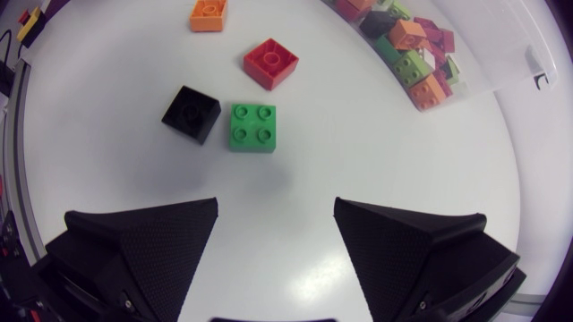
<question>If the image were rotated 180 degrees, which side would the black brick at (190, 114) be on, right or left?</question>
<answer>Right</answer>
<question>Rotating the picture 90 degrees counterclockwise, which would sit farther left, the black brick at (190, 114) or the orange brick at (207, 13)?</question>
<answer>The orange brick</answer>
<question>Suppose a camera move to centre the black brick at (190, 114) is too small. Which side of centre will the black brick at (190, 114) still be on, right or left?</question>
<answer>Left</answer>
